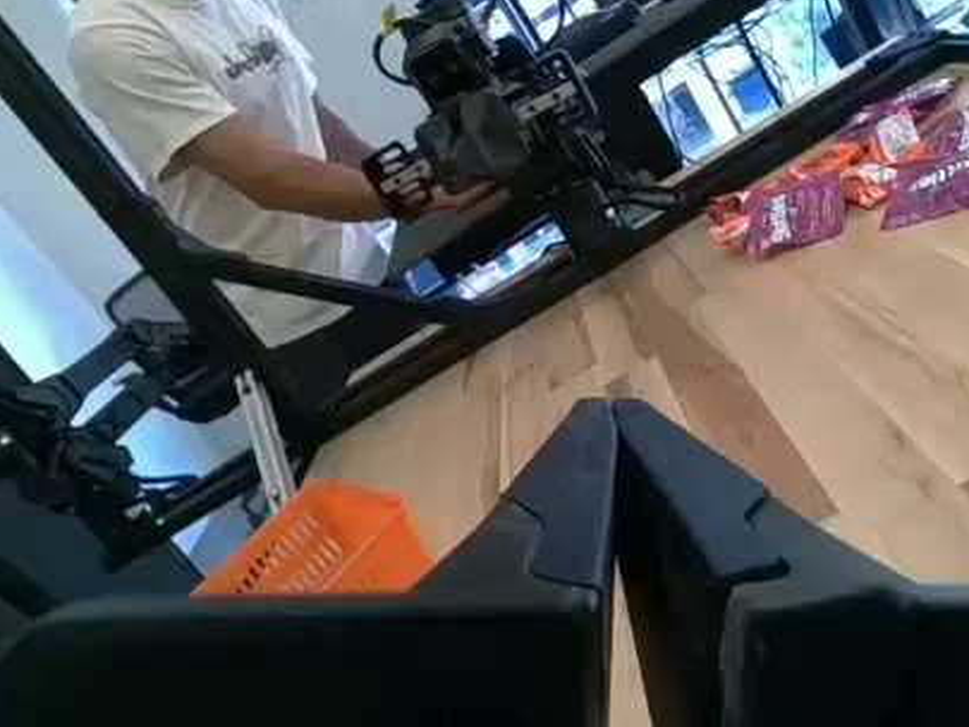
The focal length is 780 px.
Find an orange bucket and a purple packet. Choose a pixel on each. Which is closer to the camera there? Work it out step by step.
Orange bucket: pixel (367, 546), depth ≈ 42.5 cm
Purple packet: pixel (797, 214), depth ≈ 59.6 cm
Depths: 42.5 < 59.6
Answer: orange bucket
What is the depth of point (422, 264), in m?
1.090
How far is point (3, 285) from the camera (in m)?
2.803
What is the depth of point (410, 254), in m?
1.119
